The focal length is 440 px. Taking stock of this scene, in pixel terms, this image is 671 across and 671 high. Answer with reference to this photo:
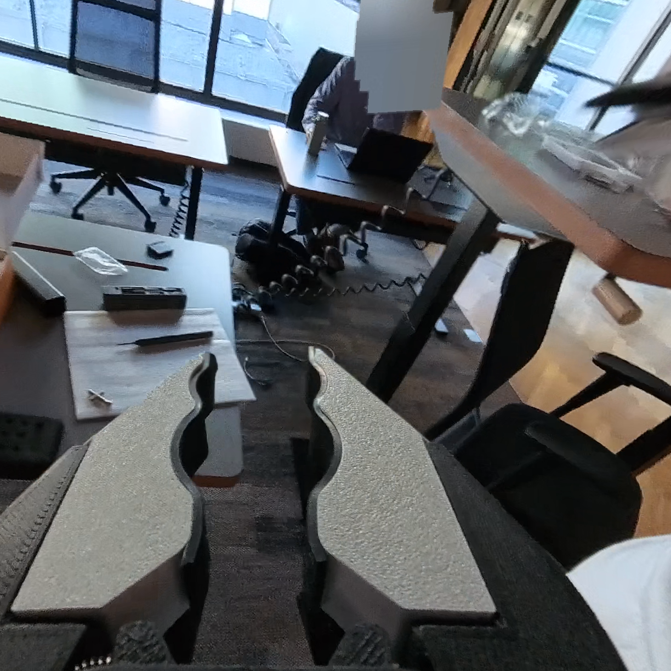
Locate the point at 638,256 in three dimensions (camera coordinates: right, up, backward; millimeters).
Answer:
(301, 71, -533)

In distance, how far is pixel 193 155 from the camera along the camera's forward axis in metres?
1.736

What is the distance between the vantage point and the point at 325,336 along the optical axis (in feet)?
7.563

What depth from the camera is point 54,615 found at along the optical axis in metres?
0.052

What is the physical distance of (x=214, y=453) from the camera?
67.0 centimetres

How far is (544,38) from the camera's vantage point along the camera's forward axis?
3470mm

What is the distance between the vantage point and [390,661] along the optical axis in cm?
5.6

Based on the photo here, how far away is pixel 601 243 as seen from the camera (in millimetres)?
556

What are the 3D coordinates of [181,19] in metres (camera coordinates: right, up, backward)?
(-1.153, 2.201, -3.344)

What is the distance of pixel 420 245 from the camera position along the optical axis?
12.112ft

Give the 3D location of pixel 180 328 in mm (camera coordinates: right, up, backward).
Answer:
(-331, 8, -885)

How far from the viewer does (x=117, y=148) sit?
1625 mm
